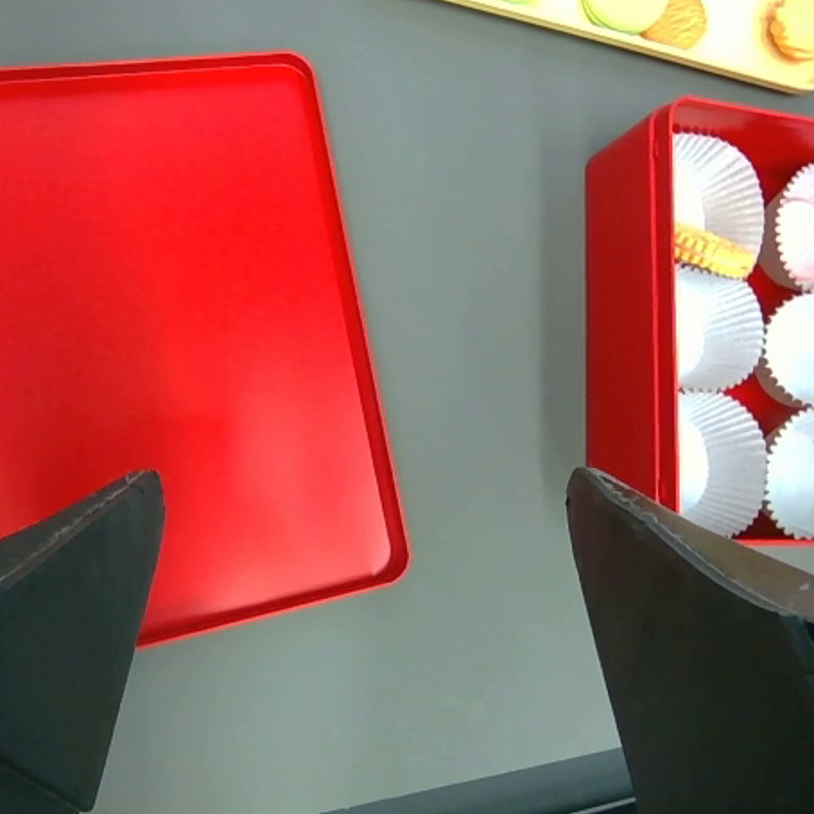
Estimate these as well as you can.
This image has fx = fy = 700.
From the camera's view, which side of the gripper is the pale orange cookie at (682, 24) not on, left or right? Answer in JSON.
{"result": "left"}

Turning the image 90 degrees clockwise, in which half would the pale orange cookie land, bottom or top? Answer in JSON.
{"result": "bottom"}

